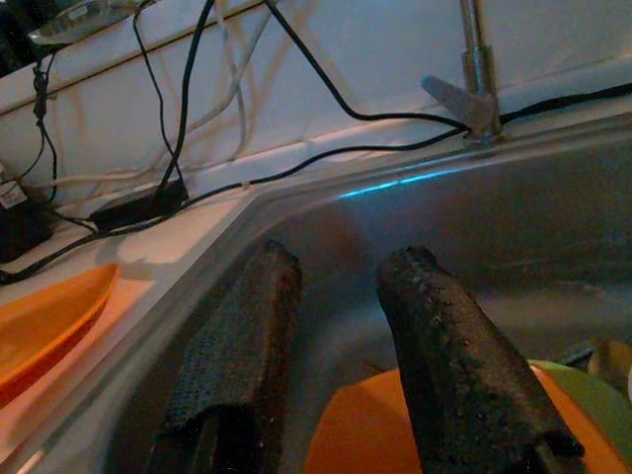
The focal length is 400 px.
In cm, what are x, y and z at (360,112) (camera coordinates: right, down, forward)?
(5.4, -13.9, 44.9)

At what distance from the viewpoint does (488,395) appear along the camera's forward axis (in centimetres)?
5.7

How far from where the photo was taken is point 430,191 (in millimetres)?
378

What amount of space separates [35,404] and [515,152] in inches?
15.92

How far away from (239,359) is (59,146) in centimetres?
65.7

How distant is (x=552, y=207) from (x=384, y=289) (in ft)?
1.076

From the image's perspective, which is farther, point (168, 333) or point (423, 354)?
point (168, 333)

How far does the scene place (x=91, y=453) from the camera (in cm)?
18.8

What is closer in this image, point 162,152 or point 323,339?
point 323,339

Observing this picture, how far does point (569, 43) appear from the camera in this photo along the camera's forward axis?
376 millimetres

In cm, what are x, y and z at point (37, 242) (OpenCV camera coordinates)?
(-43.3, 1.4, 61.3)

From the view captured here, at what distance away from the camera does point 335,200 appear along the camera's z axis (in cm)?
40.3

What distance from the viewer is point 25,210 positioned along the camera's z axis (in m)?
0.605

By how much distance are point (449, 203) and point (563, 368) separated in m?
0.168

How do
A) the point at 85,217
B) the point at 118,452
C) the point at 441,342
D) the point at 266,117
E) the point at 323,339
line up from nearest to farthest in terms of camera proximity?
1. the point at 441,342
2. the point at 118,452
3. the point at 323,339
4. the point at 266,117
5. the point at 85,217

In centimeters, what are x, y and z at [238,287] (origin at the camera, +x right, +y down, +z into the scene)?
(-1.5, 1.1, 7.9)

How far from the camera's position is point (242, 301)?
0.236 ft

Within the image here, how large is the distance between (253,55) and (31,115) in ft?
1.194

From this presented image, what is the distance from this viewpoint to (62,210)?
24.95 inches

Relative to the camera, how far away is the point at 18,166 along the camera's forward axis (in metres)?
0.630

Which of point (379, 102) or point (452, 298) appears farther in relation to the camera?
point (379, 102)

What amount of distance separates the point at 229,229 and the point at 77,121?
0.326 meters

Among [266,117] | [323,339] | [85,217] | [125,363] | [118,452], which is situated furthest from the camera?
[85,217]
